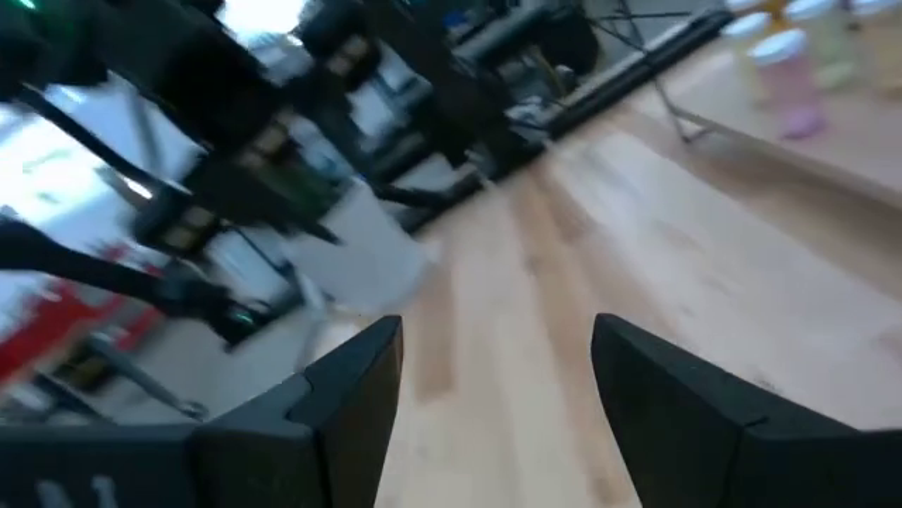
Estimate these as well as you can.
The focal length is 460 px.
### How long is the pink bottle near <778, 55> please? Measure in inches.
2.6 in.

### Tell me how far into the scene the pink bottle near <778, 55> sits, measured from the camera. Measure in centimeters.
26.5 cm.

